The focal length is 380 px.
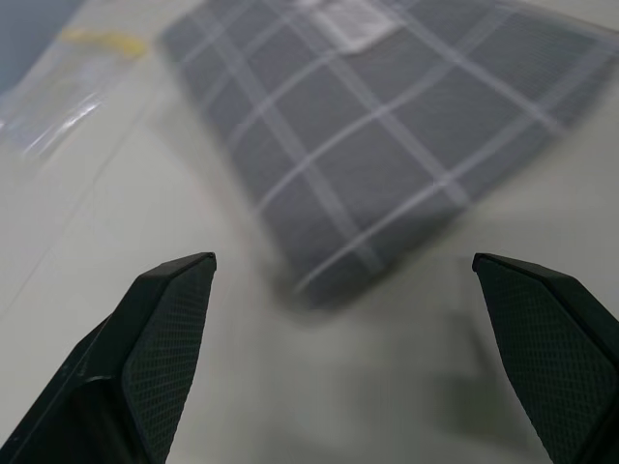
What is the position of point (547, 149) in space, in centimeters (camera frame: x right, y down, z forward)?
(7.2, -2.6, 11.5)

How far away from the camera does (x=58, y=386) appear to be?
56 millimetres

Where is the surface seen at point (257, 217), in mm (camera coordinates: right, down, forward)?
(-21, -7, 156)

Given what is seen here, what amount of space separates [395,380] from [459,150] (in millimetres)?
76

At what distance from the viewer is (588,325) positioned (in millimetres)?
63

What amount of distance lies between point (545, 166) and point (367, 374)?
0.082m

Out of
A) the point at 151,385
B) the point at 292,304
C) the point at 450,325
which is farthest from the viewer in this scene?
the point at 292,304

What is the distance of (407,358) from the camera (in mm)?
107

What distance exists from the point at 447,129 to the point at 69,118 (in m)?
0.361

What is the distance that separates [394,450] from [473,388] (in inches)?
1.02

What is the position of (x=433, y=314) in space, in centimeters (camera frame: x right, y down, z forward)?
(3.5, 2.3, 10.9)

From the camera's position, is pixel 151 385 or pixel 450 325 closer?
pixel 151 385

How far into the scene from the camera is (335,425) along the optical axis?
0.353 feet

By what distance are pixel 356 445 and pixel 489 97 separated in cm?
11.9

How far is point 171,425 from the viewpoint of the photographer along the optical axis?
7.2 cm

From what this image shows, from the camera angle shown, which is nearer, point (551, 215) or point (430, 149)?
point (551, 215)

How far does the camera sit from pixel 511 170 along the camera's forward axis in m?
0.117

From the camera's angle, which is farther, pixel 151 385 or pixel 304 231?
pixel 304 231

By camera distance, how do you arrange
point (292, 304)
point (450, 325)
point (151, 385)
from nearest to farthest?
point (151, 385) < point (450, 325) < point (292, 304)

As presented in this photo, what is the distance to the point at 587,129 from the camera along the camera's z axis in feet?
0.368

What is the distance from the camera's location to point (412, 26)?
16.1cm

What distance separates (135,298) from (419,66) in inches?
5.31

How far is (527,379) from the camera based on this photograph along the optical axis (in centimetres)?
7.8
